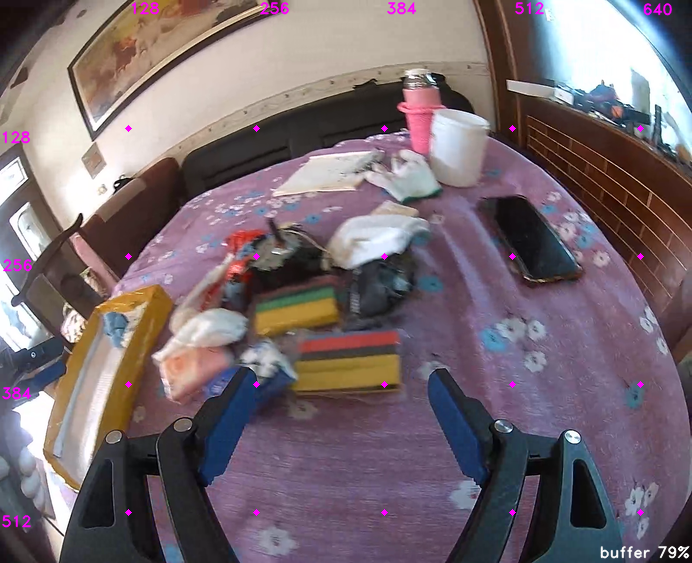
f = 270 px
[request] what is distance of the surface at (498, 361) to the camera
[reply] It's roughly 18 cm from the lens.
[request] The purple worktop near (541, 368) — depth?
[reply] Roughly 16 cm from the viewpoint.
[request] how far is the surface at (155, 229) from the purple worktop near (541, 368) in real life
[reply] My estimate is 186 cm.
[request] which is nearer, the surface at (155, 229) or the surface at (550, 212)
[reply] The surface at (550, 212) is nearer.
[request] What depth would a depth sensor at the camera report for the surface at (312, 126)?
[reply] The camera is 127 cm from the surface at (312, 126).
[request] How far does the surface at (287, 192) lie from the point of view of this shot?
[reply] About 49 cm from the camera.
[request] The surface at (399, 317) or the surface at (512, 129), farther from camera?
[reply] The surface at (512, 129) lies farther out.
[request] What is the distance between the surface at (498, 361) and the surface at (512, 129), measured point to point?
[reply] Around 161 cm.
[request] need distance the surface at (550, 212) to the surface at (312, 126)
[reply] Around 141 cm.
